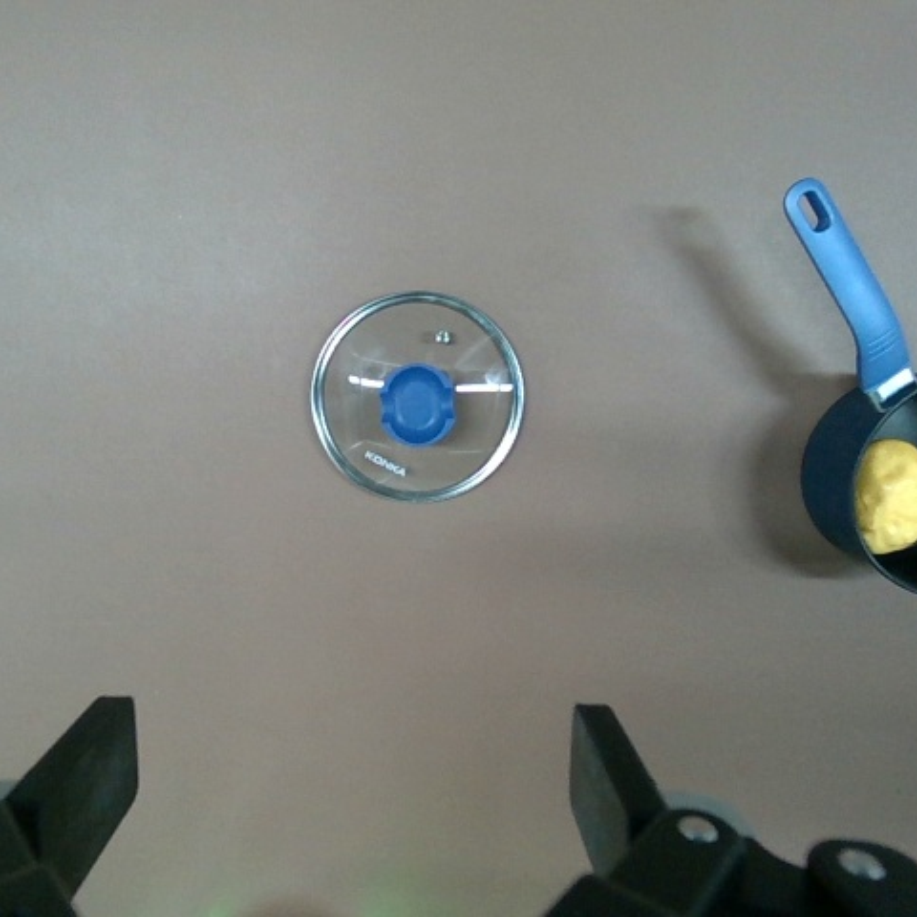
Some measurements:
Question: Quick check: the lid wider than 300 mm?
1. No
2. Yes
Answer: 1. No

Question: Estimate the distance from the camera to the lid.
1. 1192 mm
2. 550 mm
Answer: 2. 550 mm

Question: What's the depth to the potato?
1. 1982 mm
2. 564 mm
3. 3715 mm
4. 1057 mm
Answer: 2. 564 mm

